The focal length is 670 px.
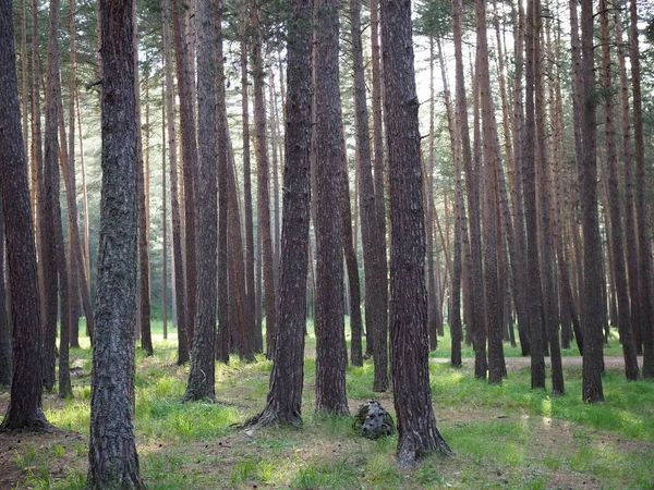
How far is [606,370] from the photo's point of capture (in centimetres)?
1806

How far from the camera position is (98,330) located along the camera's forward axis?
6.45m

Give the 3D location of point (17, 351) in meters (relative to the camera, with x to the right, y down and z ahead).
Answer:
(-4.25, 1.46, 9.17)

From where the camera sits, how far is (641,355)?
70.3ft

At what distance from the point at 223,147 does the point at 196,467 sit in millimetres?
10483

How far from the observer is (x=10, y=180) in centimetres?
942

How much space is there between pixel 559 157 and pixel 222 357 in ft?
60.6

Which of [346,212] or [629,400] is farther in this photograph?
[346,212]

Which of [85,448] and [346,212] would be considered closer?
[85,448]

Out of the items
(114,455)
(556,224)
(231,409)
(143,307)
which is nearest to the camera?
(114,455)

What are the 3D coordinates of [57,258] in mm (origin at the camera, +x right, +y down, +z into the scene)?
(-5193, 262, 12836)

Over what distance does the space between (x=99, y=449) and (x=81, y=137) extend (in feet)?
81.4

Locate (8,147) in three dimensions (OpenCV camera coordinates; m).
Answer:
(-4.51, -1.38, 9.44)

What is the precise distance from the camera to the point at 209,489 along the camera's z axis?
22.2 feet

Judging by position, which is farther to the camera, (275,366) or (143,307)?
(143,307)

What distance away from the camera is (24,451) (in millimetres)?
8148

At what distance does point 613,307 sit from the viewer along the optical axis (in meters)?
36.3

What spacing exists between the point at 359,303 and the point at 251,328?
468 cm

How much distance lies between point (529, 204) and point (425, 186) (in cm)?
2288

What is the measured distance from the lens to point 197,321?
480 inches

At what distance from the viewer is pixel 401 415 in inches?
315

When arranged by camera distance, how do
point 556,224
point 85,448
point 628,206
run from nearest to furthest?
point 85,448 < point 628,206 < point 556,224

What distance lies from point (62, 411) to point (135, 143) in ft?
20.4
